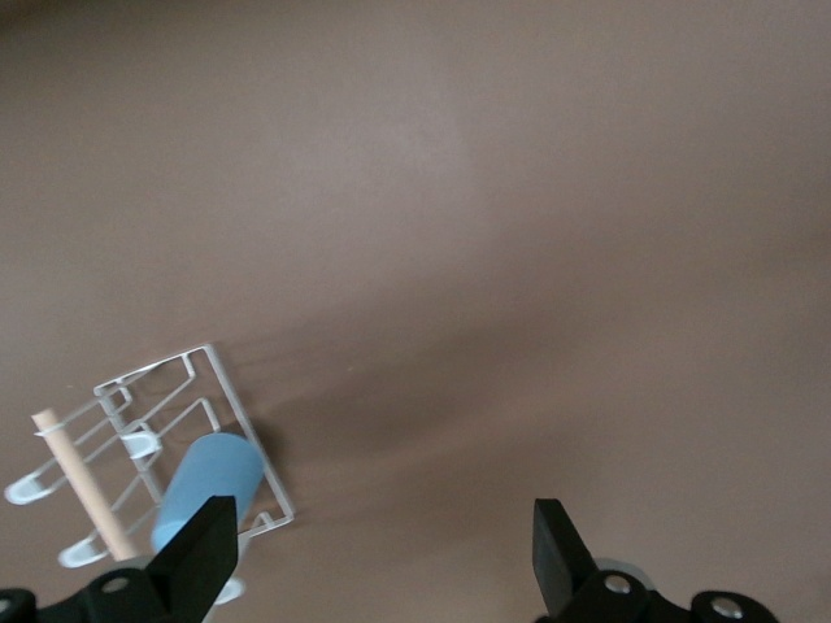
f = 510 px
### On which side, left or right, of the fingers is the light-blue cup seen at [221, 464]?
Left

### Question for the scene: gripper goes 180 millimeters ahead in its facing direction — is the light-blue cup seen at [221, 464] still beyond it? Reply YES or NO.
YES

